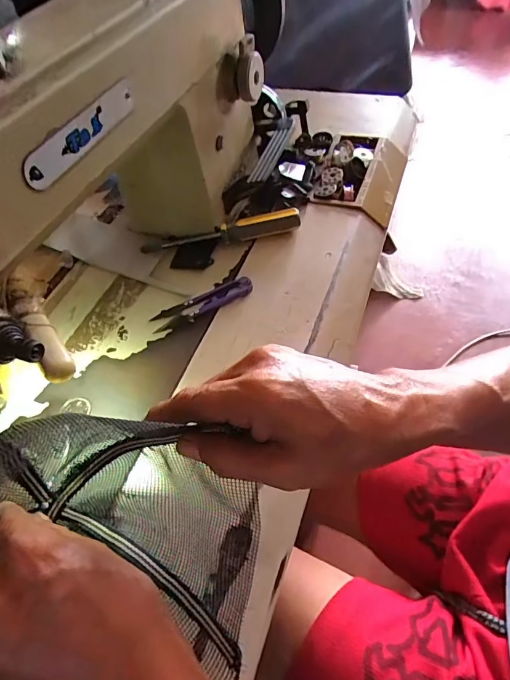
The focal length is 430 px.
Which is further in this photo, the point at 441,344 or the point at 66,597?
the point at 441,344

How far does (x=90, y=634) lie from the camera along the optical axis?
0.19m

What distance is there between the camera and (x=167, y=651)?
0.20m

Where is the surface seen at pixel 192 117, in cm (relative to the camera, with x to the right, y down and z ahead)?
(-5.5, -19.4, 37.4)

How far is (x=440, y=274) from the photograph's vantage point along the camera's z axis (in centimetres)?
142.9

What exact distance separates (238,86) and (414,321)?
1089 mm

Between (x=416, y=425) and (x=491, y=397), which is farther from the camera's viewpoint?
(x=491, y=397)

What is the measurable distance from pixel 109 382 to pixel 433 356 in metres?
1.08

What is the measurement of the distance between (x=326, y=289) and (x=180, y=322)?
0.14 meters

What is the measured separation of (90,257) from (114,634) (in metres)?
0.37

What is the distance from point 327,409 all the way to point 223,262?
28.0 cm

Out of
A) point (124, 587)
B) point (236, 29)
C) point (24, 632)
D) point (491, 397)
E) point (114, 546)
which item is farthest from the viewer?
point (236, 29)

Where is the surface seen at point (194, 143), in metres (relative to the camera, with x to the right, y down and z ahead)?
(-0.054, -0.178, 0.388)

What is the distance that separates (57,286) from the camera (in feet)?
1.48

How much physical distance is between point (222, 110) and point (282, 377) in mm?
325

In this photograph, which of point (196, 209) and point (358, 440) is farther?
point (196, 209)

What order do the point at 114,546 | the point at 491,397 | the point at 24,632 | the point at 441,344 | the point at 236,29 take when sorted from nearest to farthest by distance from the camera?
the point at 24,632
the point at 491,397
the point at 114,546
the point at 236,29
the point at 441,344

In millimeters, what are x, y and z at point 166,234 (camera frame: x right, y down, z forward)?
(-99, -117, 479)

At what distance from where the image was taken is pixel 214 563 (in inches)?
10.81

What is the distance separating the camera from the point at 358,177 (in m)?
0.51

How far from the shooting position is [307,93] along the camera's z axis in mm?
626

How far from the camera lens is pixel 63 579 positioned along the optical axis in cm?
19.8

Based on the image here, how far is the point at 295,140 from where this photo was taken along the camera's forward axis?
0.57m
